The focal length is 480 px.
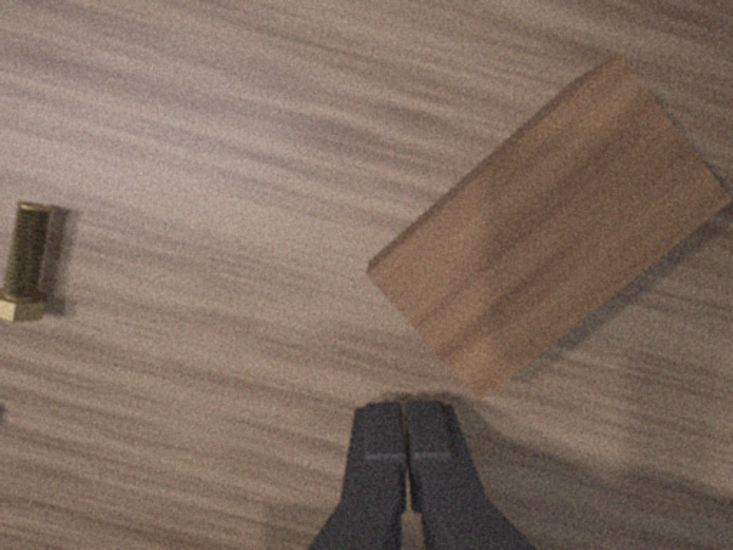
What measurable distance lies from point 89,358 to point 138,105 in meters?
0.055

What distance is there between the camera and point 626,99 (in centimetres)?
7.6

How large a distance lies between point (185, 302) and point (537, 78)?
84mm

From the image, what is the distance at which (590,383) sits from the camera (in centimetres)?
10.2

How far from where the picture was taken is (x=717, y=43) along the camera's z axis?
0.090m

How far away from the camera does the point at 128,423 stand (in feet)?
0.350

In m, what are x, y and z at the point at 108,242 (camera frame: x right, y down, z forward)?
(-0.054, -0.007, 0.100)

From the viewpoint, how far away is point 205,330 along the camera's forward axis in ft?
0.337

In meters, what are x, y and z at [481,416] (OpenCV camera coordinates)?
(0.025, 0.031, 0.104)

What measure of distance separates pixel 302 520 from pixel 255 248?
6.3 centimetres

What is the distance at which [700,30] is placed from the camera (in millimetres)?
90

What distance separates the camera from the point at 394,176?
96 millimetres

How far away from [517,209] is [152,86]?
0.242 feet

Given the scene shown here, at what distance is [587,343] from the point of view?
0.331ft

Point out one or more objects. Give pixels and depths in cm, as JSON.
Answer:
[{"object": "block", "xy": [547, 227], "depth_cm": 8.0}, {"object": "bolt", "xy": [25, 265], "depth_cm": 9.4}]
